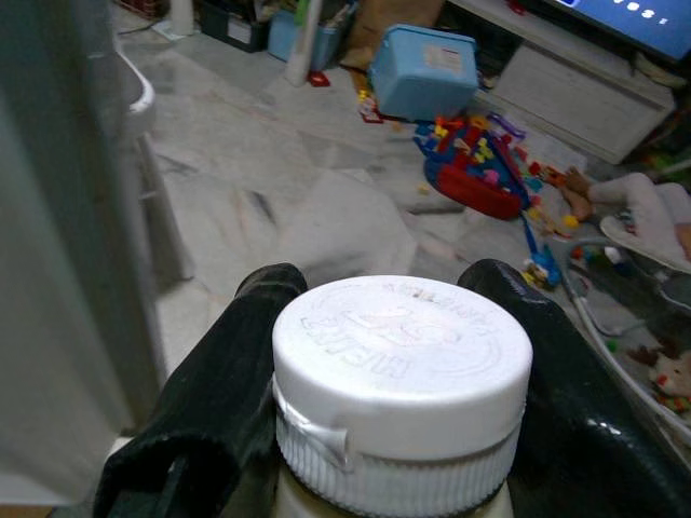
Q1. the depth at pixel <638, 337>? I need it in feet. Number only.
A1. 3.7

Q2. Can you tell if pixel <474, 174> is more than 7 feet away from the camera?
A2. No

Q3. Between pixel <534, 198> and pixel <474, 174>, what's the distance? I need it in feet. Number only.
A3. 0.8

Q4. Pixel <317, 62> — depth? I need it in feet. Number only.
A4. 4.6

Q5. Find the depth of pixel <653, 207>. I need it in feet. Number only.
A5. 3.5

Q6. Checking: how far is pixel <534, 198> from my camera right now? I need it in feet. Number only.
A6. 4.5

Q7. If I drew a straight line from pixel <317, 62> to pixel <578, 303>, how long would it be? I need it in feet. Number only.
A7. 3.5

